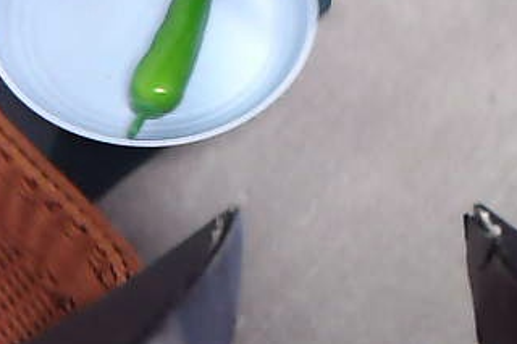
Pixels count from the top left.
<question>Which way is the green pepper near (162, 73) from the fingertips, left or right, and how far?</question>
<answer>left: 133 mm</answer>
<question>Robot self-check: advance 200 mm in gripper direction; still short of the green pepper near (162, 73)? Write 1 for yes and 0 for no.</question>
<answer>1</answer>
